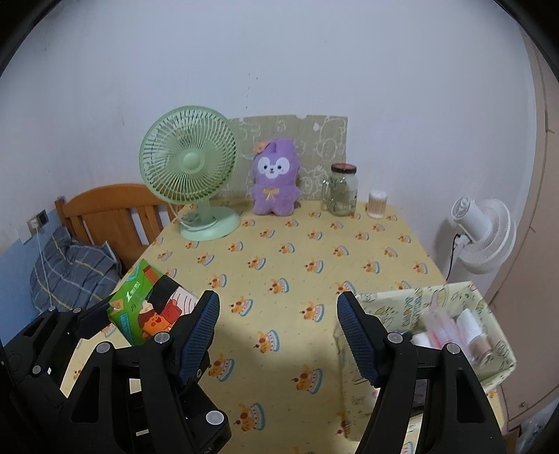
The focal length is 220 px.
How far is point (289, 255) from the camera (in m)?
0.45
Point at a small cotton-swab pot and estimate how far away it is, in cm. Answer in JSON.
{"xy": [377, 204], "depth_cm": 55.8}
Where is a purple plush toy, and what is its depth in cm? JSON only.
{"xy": [276, 183], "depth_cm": 56.9}
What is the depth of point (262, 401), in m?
0.20
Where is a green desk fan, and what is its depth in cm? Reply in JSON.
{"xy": [189, 174], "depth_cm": 39.0}
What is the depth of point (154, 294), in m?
0.12
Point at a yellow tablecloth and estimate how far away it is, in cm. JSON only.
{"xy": [279, 250], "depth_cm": 46.6}
